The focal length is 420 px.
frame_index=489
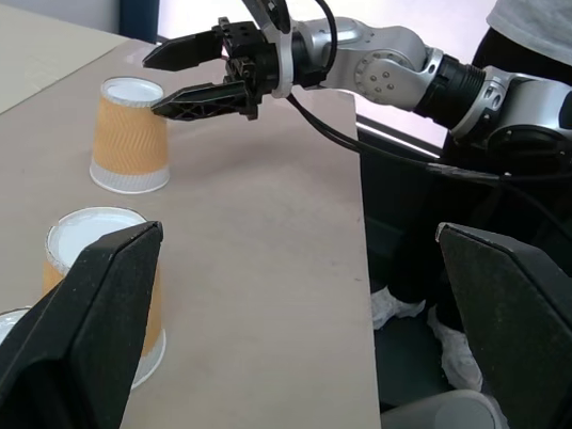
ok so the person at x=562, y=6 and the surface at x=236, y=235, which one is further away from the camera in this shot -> person at x=562, y=6
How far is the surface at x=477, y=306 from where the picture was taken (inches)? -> 3.5
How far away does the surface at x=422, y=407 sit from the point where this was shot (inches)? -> 17.1
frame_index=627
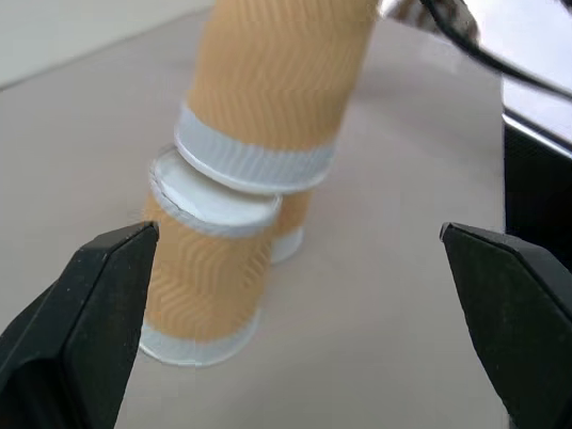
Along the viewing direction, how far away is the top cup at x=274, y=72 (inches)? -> 5.7
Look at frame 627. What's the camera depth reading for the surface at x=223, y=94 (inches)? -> 6.0
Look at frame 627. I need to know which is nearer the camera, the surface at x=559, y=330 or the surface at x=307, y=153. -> surface at x=559, y=330
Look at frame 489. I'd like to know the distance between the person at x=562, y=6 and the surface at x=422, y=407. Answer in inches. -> 29.3
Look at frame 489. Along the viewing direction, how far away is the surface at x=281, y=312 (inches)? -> 11.6
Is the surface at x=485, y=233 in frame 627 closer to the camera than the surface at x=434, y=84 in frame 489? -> yes
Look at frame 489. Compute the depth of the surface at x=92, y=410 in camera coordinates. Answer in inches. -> 2.5
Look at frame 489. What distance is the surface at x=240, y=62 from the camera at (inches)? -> 14.1
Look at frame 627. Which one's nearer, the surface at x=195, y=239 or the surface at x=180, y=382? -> surface at x=195, y=239
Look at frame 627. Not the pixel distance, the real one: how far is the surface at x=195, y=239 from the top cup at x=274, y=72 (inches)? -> 2.6
